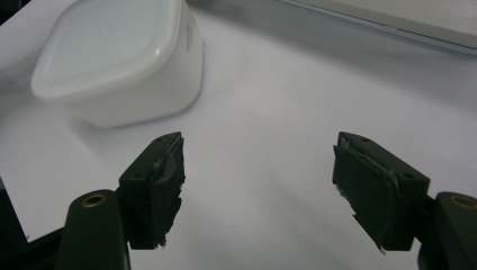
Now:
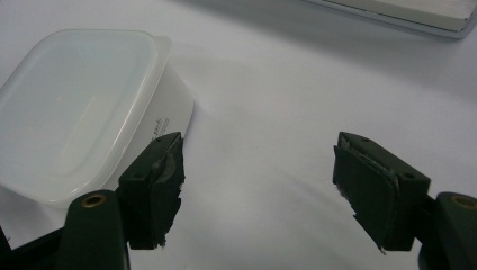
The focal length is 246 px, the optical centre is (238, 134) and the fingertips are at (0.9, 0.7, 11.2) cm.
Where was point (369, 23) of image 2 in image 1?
[388, 37]
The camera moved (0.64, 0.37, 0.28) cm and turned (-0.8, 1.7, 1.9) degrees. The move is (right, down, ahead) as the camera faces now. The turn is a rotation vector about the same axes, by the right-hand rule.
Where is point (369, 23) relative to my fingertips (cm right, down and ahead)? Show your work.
Same point in image 1: (388, 37)
Lens distortion: small
With the camera's turn undone = (388, 37) rotated by (0.8, -1.7, -1.9) degrees = (376, 30)
Shift in x = 376 − 369 = 7 px, too small to triangulate
Estimated depth ≈ 18.6 cm
Right of the camera ≈ 10.1 cm
Down from the camera ≈ -8.6 cm
From the fingertips = (right, down, depth) − fingertips = (10.1, -8.6, 18.6) − (0.9, 0.7, 11.2) = (9.2, -9.3, 7.4) cm
Between the fingers? no
